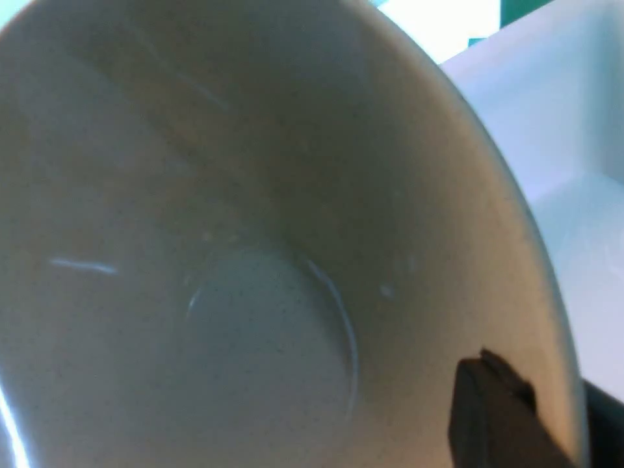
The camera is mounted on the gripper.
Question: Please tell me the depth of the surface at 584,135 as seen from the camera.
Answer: 485 mm

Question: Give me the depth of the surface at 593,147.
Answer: 488 mm

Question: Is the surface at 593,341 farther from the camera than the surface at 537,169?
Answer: no

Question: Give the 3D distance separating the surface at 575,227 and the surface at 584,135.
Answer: 74 mm

